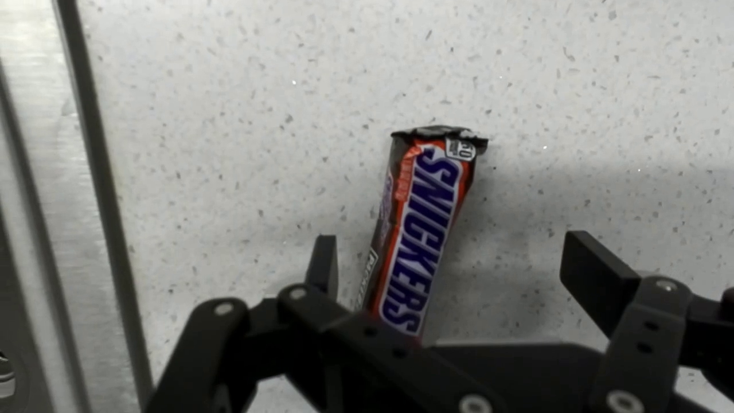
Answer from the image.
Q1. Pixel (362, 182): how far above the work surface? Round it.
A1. 0 centimeters

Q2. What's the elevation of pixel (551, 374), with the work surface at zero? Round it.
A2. 10 centimeters

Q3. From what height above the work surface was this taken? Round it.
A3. 17 centimeters

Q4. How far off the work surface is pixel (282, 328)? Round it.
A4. 8 centimeters

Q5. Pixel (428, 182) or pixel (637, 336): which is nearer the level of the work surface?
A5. pixel (428, 182)

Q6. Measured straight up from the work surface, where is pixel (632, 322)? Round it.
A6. 10 centimeters

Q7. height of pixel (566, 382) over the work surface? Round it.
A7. 11 centimeters

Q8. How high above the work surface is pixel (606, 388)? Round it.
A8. 12 centimeters

